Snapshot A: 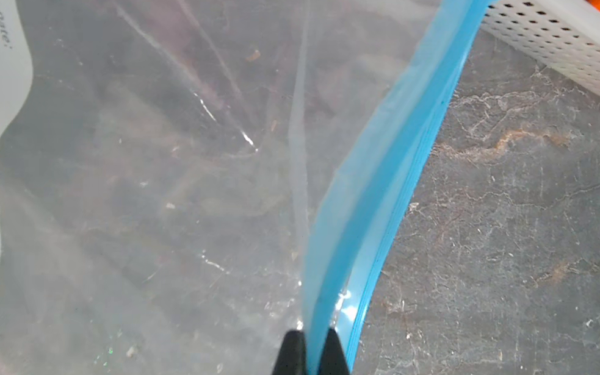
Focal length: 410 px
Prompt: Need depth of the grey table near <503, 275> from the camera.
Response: About 31.6 centimeters from the camera.

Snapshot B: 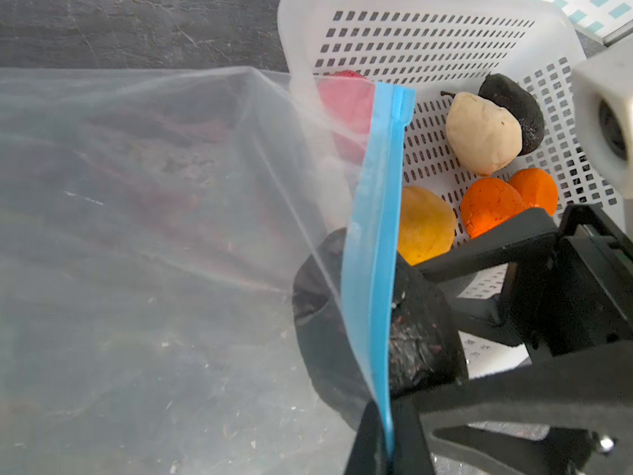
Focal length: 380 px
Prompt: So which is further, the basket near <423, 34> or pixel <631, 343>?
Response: Farther: the basket near <423, 34>

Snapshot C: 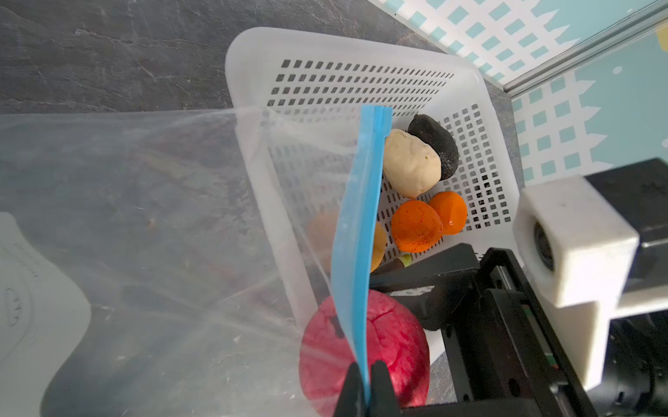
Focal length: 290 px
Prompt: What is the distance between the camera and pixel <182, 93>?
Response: 27.4 centimeters, roughly.

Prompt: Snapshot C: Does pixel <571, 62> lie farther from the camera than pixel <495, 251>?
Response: yes

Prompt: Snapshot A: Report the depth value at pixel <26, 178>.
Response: About 19.5 centimeters.

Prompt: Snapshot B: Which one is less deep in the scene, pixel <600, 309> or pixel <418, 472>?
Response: Pixel <418, 472> is closer to the camera.

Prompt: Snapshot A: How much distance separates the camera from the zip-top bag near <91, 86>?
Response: 20.1 centimeters or so.

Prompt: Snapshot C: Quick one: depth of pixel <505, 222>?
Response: Pixel <505, 222> sits about 38.8 centimeters away.

